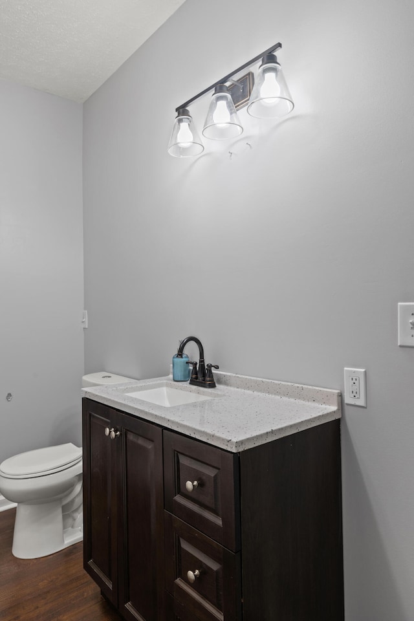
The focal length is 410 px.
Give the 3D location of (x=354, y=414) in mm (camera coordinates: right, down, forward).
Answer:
(475, 335, 1327)

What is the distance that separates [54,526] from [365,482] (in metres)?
1.70

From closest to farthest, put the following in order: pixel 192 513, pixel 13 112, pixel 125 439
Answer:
pixel 192 513
pixel 125 439
pixel 13 112

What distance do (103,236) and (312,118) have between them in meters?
1.72

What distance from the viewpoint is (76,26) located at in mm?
2203

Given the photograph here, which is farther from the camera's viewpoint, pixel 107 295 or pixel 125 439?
pixel 107 295

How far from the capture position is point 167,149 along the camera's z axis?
7.05 feet

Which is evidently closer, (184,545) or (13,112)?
(184,545)

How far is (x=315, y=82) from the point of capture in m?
1.43

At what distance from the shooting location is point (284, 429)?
1135 millimetres

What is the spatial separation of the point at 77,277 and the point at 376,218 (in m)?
2.30

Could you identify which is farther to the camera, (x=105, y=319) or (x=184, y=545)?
(x=105, y=319)

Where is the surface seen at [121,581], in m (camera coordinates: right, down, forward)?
(-0.31, 0.99, 1.50)

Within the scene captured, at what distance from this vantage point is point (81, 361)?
120 inches

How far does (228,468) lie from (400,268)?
0.76 m

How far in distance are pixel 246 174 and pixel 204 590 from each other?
1456 millimetres

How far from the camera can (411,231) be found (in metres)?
1.19

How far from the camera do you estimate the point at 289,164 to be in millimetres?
1525

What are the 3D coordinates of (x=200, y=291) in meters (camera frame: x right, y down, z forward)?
(-0.03, -0.09, 1.95)

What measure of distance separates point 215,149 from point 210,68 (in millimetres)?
374

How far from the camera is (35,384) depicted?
111 inches

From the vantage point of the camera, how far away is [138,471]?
55.4 inches

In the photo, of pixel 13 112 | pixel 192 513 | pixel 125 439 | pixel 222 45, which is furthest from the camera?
pixel 13 112
